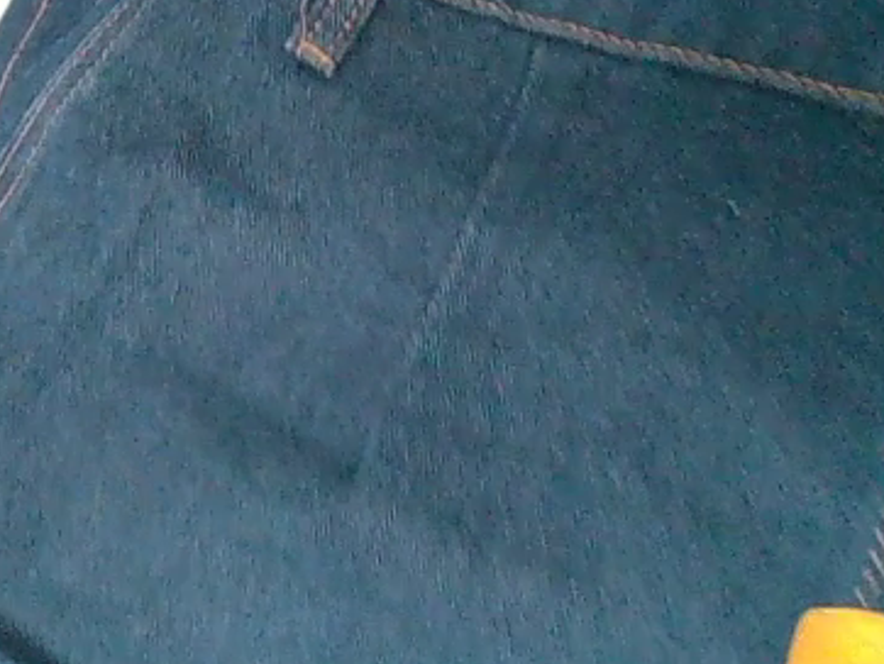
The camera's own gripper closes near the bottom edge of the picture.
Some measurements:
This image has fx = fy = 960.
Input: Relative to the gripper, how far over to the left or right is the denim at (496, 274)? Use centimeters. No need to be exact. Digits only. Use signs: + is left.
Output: -4
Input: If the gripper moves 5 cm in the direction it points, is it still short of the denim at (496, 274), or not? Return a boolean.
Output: true
